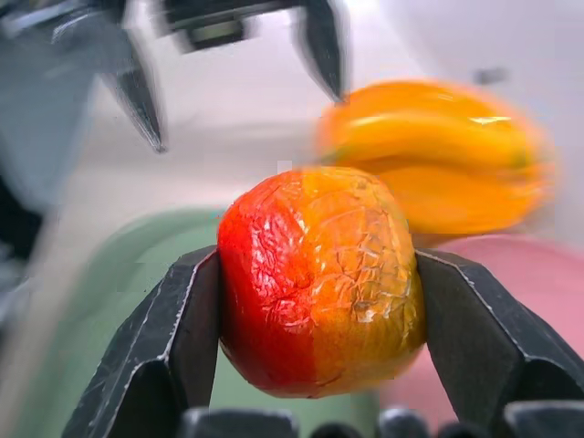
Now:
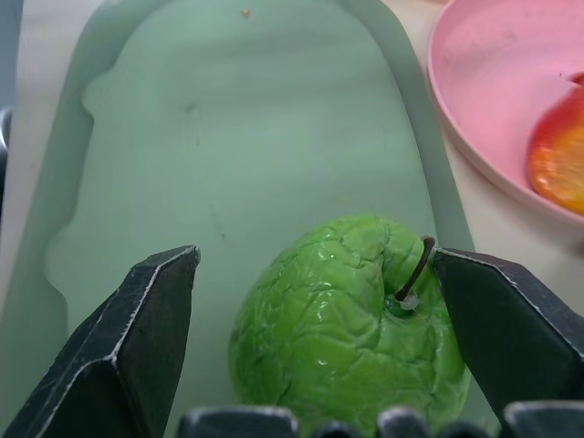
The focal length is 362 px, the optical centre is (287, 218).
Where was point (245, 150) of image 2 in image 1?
hidden
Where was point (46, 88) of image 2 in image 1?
[46, 318]
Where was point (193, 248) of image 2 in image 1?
on the gripper
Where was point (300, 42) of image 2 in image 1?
hidden
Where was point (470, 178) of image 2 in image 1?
out of view
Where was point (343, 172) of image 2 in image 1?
out of view
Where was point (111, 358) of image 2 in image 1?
on the gripper
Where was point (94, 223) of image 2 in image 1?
out of view
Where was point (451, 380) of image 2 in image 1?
on the gripper
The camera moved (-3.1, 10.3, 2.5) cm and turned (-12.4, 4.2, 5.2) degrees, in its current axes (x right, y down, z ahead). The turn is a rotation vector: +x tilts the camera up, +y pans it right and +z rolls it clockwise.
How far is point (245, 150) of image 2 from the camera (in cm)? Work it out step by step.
In image 1: hidden, so can't triangulate
Depth by eye ≈ 18.7 cm
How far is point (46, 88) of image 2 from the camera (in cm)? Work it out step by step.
In image 1: (46, 318)
Lens distortion: small
Without the rotation = (46, 318) rotated by (12.4, -4.2, -5.2) degrees = (24, 263)
Shift in y = 263 - 88 = 175 px
Pixels from centre = 263 - 218 = 45 px
Depth = (focal length · move down - pixels from centre · move ahead) / shift = (362 · 10.3 - 45 · 2.5) / 175 = (3728.6 - 112.5) / 175 = 3616.1 / 175 = 20.7 cm
